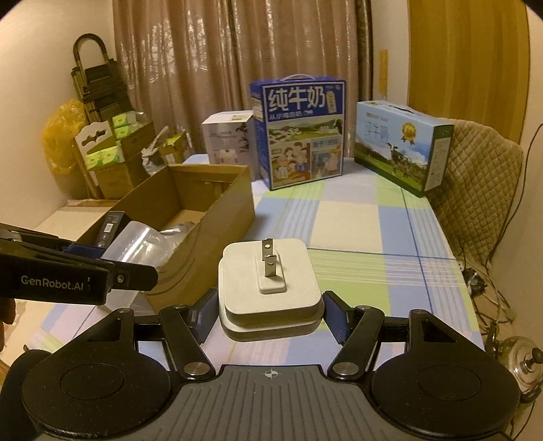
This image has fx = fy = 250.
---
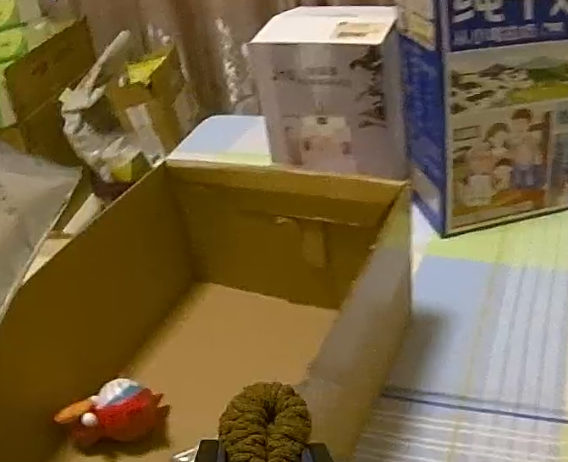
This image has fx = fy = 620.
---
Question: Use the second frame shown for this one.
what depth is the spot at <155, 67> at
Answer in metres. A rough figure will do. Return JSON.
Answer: {"value_m": 1.26}

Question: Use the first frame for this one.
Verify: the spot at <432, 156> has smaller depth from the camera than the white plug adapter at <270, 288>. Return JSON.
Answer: {"value": false}

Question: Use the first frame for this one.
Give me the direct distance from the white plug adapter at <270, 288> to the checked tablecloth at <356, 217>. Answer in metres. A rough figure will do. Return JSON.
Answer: {"value_m": 0.47}

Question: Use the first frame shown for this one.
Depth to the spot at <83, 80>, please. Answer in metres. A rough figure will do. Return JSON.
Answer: {"value_m": 1.22}

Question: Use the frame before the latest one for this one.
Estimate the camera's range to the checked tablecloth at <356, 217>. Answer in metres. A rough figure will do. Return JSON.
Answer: {"value_m": 0.55}

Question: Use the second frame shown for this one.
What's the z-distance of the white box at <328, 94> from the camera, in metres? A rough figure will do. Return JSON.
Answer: {"value_m": 0.61}

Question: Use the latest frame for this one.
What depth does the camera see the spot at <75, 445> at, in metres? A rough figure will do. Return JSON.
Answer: {"value_m": 0.44}

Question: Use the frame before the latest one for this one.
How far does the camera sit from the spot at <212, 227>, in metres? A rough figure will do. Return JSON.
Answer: {"value_m": 0.39}

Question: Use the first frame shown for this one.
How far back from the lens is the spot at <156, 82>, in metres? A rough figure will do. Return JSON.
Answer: {"value_m": 1.54}

